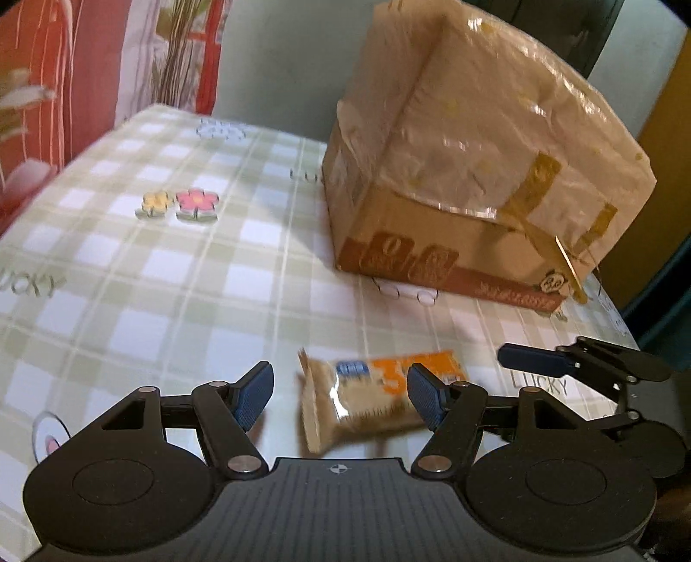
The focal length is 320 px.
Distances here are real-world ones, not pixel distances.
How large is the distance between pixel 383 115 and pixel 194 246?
17.0cm

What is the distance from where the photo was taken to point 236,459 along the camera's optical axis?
61mm

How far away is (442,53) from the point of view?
0.138 meters

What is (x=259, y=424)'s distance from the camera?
6.53 inches

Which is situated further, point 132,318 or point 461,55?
point 132,318

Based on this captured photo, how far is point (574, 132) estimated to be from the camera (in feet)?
0.532

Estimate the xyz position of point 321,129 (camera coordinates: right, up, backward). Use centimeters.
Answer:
(-8.6, 78.3, -142.1)

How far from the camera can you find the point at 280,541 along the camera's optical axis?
1.57 inches

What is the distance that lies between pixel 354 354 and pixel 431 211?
0.115 m

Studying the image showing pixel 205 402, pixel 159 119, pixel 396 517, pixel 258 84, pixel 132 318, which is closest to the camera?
pixel 396 517

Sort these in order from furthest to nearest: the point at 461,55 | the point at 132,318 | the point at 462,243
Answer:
the point at 462,243
the point at 132,318
the point at 461,55

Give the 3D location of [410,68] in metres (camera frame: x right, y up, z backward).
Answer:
(0.043, 0.135, -0.157)

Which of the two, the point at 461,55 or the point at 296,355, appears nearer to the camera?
the point at 461,55

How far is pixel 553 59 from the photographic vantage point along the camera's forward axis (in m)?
0.130

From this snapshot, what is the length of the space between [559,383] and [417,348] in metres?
0.168

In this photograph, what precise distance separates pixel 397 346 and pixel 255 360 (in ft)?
0.343

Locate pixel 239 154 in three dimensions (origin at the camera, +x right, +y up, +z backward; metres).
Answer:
(-0.120, 0.165, -0.352)

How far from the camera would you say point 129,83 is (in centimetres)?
33.8

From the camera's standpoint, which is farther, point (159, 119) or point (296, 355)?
point (159, 119)

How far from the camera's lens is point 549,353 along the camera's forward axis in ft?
0.636

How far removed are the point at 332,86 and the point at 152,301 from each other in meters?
1.413

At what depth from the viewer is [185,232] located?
0.241 m

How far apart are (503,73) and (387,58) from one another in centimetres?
9.0
